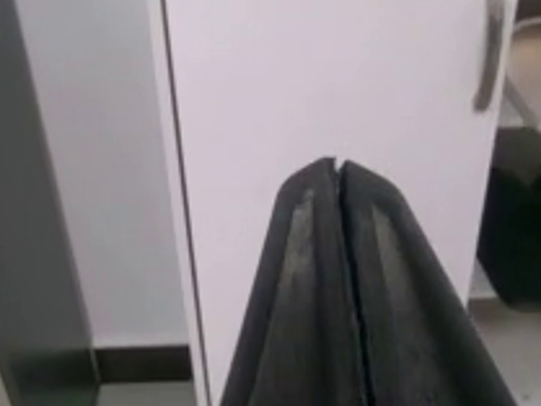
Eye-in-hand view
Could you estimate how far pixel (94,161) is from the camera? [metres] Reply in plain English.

Pixel (94,161) is at a depth of 0.991 m.

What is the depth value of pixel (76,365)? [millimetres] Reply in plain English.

From the lens, pixel (76,365) is about 1066 mm away.

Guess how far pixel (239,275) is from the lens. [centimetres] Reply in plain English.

Looking through the camera, pixel (239,275) is about 73.5 cm away.

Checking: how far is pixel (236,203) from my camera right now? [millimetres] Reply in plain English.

The camera is separated from pixel (236,203) by 689 mm.

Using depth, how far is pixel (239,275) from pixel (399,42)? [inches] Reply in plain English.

Measured in 3D, the distance from pixel (239,275) to pixel (399,42) is 9.7 in.

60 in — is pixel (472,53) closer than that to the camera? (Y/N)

Y

